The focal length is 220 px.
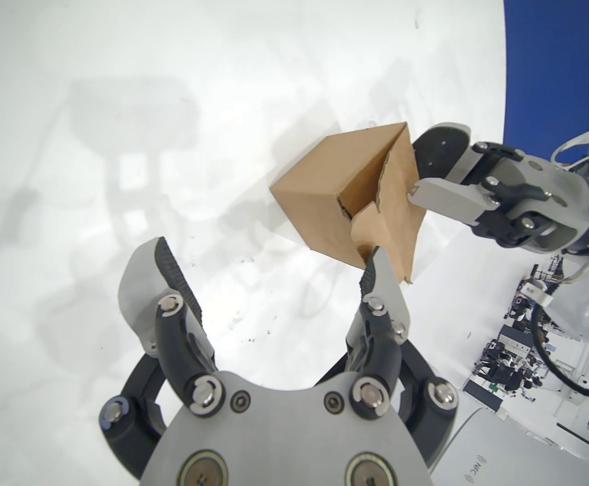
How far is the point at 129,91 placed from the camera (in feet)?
0.41

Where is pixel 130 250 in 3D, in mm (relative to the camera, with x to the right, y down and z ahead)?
(-109, 1, 150)

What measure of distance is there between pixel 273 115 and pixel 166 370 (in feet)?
0.60

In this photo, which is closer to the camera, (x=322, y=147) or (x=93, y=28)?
(x=93, y=28)

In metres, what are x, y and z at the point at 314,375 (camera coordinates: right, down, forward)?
(0.040, 0.184, 0.317)

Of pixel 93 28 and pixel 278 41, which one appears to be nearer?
pixel 93 28

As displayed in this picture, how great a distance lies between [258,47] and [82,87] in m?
0.12

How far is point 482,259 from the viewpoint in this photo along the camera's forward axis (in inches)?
118.72

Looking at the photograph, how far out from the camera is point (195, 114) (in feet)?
0.48

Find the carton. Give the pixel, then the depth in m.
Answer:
(317, 212), 0.161 m

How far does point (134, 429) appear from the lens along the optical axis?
0.199 ft

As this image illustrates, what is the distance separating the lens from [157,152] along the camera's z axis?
0.14m

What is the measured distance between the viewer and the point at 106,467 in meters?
0.18

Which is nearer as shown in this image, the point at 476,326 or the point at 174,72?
the point at 174,72

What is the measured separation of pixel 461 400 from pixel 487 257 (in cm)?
380.9

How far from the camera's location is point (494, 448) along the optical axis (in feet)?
0.91

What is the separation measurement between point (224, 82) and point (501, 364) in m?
6.64

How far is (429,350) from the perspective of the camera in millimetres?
2997
